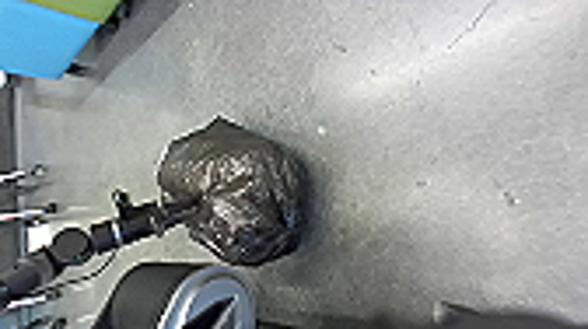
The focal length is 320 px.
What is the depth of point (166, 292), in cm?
38.8
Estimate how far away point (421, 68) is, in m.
0.555
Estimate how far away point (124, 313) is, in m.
0.404
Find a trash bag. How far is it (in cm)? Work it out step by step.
Pixel: (229, 169)
Edge pixels: (207, 247), (262, 138)
Span in pixels = √((262 - 207)² + (247 - 138)²) = 122 px
Physical span ≈ 23.3 cm
Depth = focal length · physical span / span in pixels = 320 · 23.3 / 122 = 61.1 cm
